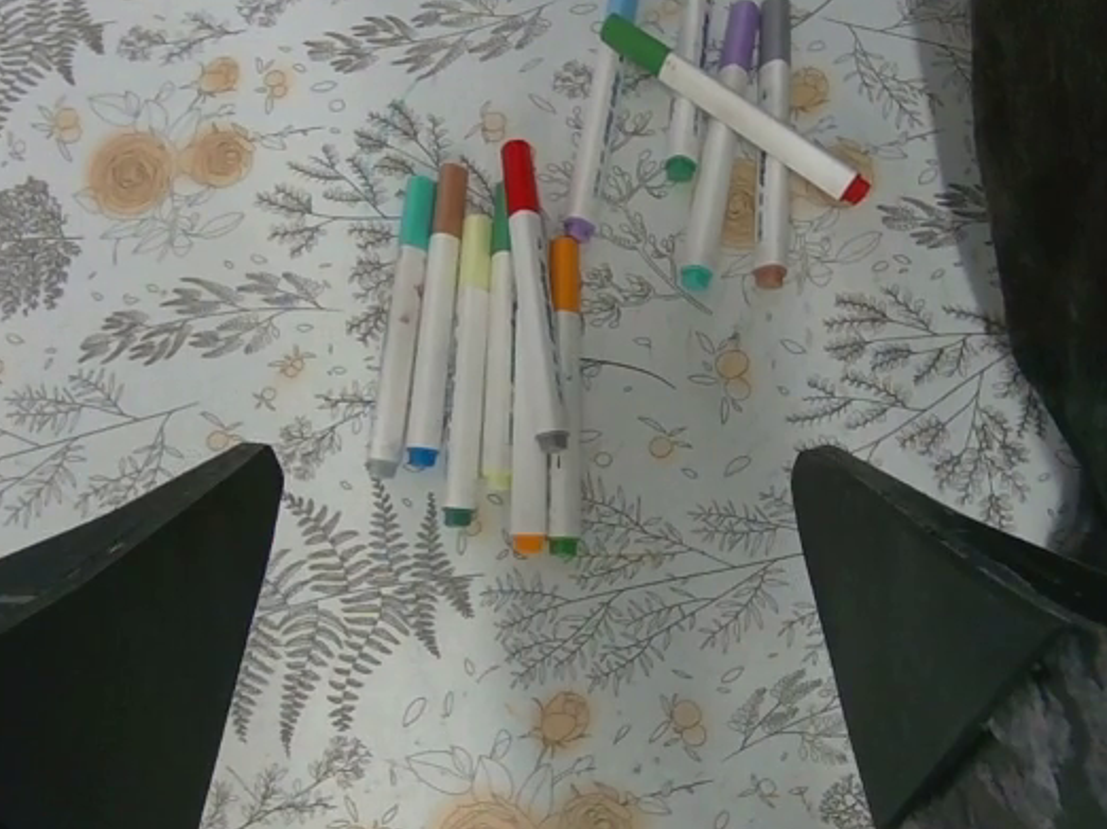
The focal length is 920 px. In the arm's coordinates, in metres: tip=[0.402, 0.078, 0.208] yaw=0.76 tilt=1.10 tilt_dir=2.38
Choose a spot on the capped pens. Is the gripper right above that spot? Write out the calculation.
Capped pens: pixel (501, 346)
Where the gripper would land: (596, 524)
Error right in the picture ≈ -0.034 m
Error up in the picture ≈ 0.067 m
Picture right, in the arm's axes = (cos(yaw), sin(yaw)) = (cos(0.76), sin(0.76)) = (0.725, 0.689)
Picture up, in the arm's axes = (-sin(yaw), cos(yaw)) = (-0.689, 0.725)
Move = error right * picture right + error up * picture up = -0.034 * (0.725, 0.689) + 0.067 * (-0.689, 0.725) = (-0.071, 0.025) m
New position = tip + move = (0.402, 0.078) + (-0.071, 0.025) = (0.331, 0.103) m
Length of the move = sqrt((-0.071)^2 + 0.025^2) = 0.075 m
Lined up (within 0.02 m)? 0.075 >= 0.02, so no
